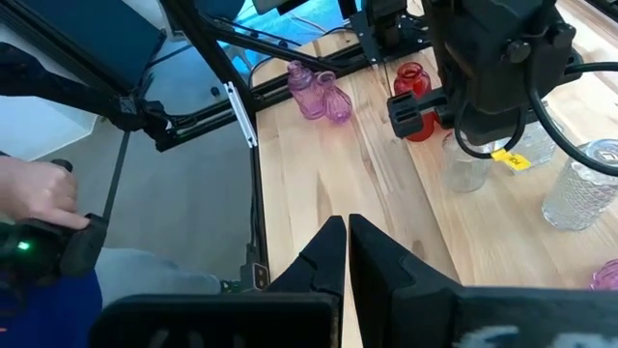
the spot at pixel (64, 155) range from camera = 9 feet.
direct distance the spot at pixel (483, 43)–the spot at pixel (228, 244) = 5 feet.
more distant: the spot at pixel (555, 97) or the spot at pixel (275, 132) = The spot at pixel (275, 132).
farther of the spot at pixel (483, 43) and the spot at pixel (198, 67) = The spot at pixel (198, 67).
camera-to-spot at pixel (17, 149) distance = 9 feet.
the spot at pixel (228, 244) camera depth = 5 feet.
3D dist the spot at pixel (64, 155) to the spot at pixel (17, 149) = 1 foot.
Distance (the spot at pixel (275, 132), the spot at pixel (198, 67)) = 7 feet.
